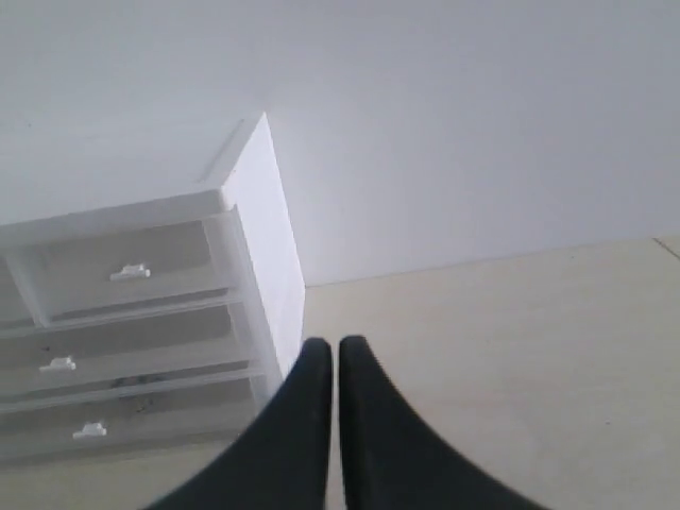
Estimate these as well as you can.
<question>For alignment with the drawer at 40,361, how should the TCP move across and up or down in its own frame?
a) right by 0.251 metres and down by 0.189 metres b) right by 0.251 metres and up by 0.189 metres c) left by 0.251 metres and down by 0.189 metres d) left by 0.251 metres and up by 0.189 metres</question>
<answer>c)</answer>
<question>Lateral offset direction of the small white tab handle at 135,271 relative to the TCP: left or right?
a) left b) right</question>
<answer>a)</answer>
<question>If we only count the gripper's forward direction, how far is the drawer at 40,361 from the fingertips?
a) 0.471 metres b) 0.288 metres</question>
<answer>b)</answer>
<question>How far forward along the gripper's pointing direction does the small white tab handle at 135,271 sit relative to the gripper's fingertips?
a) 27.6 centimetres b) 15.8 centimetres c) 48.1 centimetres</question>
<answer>a)</answer>
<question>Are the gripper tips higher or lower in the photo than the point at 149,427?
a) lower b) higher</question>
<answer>b)</answer>
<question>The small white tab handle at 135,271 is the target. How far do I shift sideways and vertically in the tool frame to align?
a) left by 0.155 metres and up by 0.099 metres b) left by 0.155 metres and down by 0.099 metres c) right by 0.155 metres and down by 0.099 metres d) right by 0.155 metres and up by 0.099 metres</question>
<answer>b)</answer>
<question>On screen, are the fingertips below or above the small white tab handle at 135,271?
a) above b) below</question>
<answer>b)</answer>
